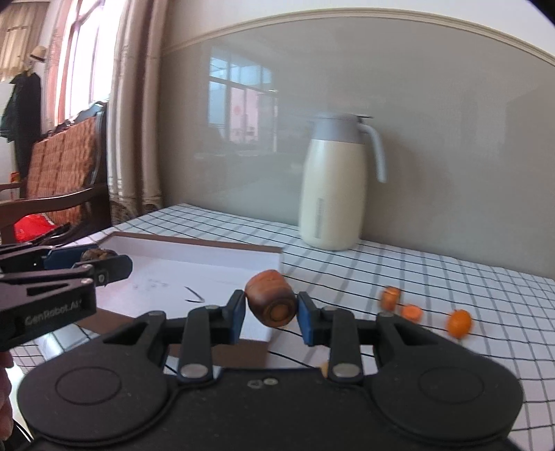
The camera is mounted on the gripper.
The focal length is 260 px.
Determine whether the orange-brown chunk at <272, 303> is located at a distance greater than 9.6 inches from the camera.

No

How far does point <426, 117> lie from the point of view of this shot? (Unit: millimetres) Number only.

440

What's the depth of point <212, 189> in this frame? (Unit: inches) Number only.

29.6

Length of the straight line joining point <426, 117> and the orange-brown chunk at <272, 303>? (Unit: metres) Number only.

0.538

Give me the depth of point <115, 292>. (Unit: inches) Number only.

13.1

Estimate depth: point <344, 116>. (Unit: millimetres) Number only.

431

